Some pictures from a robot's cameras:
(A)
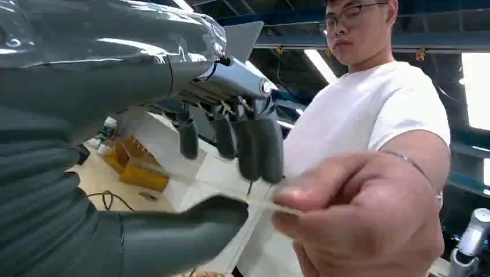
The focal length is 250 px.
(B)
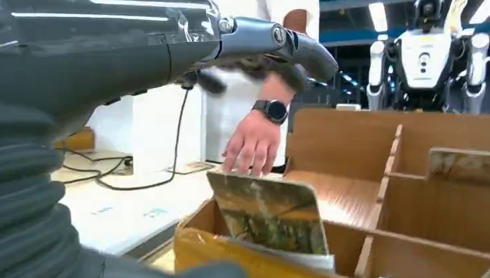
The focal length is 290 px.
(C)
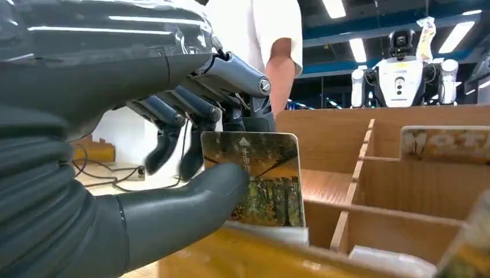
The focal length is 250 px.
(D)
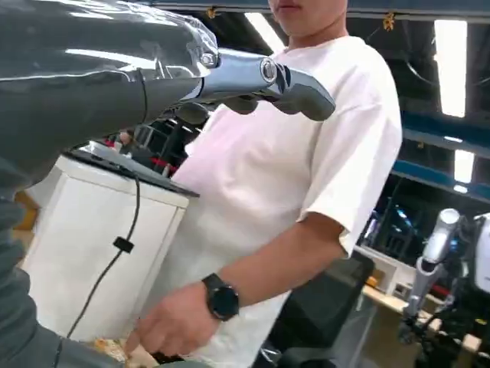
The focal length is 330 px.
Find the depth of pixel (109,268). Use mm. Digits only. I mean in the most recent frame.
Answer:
448
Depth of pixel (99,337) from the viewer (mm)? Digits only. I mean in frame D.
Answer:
468
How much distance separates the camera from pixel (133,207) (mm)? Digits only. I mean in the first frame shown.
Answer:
605
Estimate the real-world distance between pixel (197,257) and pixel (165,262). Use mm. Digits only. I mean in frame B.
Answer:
112
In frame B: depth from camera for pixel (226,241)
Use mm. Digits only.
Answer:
147
